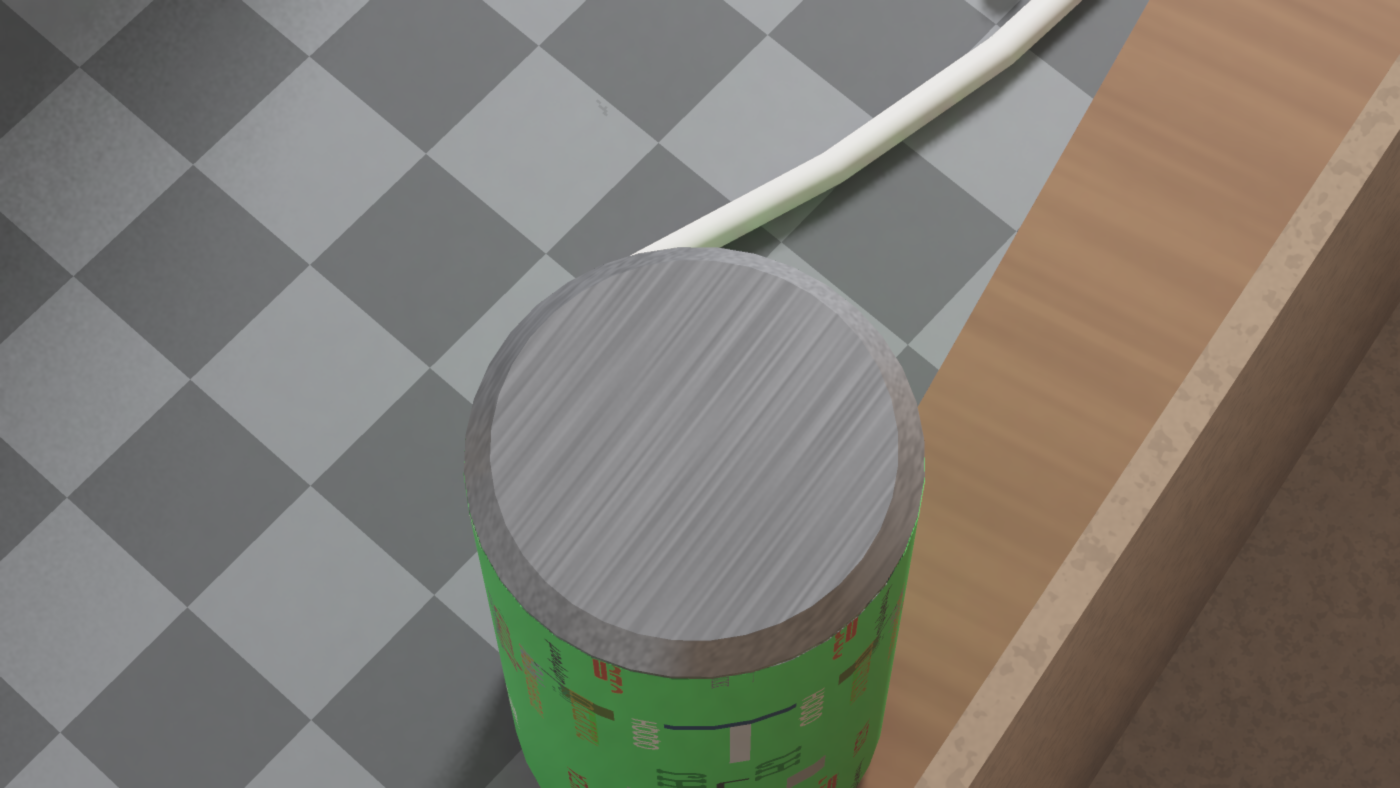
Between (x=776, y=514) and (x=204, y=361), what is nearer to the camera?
(x=776, y=514)

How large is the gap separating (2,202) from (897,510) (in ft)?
0.749

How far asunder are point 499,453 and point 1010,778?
10.5cm

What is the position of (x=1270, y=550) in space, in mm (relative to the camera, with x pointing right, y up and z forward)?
(103, -28, 559)

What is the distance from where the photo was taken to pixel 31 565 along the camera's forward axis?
22.16 inches

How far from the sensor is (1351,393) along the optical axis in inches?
22.47

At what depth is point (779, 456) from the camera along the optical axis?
0.439 metres

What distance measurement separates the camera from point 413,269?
585mm

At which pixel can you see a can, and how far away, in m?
(695, 524), 0.435 m

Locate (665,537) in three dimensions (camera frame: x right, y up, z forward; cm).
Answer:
(-0.5, -2.0, 43.5)

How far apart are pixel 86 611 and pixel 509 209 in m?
0.109

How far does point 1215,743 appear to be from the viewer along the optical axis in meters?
0.546

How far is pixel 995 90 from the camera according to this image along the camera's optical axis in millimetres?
599

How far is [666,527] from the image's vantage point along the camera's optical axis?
43.5 centimetres

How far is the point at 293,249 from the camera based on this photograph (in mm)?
587

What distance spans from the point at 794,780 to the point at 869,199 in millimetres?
137

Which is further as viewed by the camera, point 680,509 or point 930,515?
point 930,515

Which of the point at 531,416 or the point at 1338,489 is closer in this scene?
the point at 531,416
